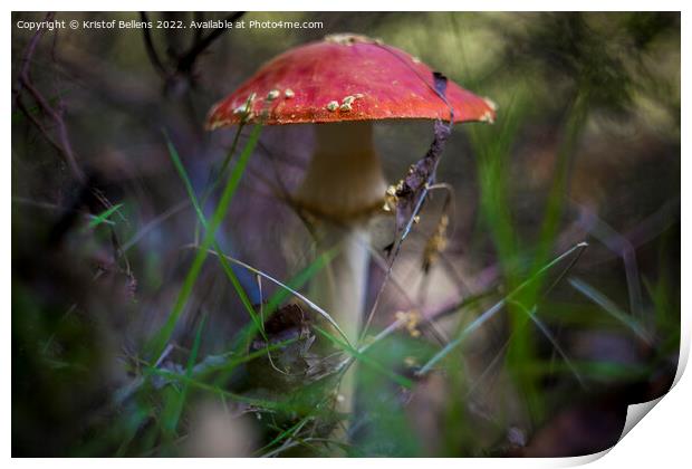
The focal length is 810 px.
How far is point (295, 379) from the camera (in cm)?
30.4
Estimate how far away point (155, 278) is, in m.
0.333
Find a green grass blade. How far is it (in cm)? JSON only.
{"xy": [205, 246], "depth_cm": 30.5}
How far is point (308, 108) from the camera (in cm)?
27.1
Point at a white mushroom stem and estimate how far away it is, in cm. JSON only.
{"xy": [344, 222], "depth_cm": 32.7}
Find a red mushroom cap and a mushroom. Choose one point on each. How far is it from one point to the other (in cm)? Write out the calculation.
Red mushroom cap: at (345, 88), depth ~ 27.4 cm
Mushroom: at (345, 141), depth ~ 31.8 cm
Offset across the image ~ 1.3 cm
Depth offset = 31.8 - 27.4 = 4.4 cm
Distance = sqrt(offset across the image**2 + depth offset**2) = sqrt(1.3**2 + 4.4**2) = 4.6 cm
